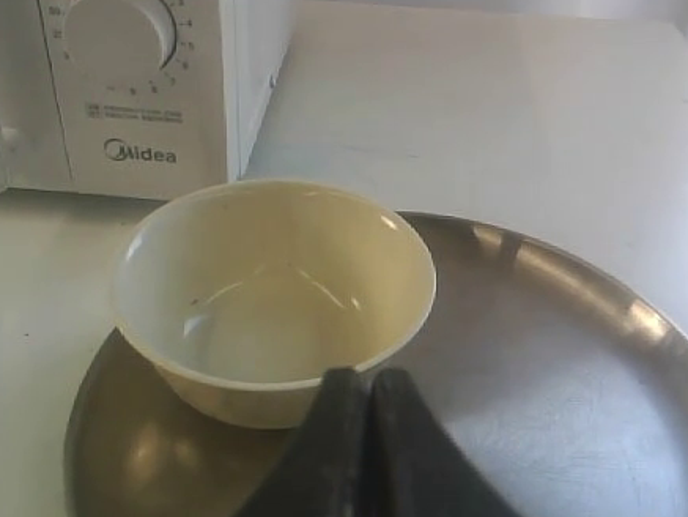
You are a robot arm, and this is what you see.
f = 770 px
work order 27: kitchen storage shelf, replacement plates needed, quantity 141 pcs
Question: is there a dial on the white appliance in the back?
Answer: yes, there is

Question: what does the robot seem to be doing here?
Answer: picking up or placing a bowl

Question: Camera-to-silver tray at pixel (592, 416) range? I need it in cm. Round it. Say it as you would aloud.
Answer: Thirty centimetres.

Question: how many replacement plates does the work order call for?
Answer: 141 pcs

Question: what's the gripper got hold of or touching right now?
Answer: it looks like the dark gripper is right at the near rim of the cream bowl, though it's hard to tell if it's actually gripping it.

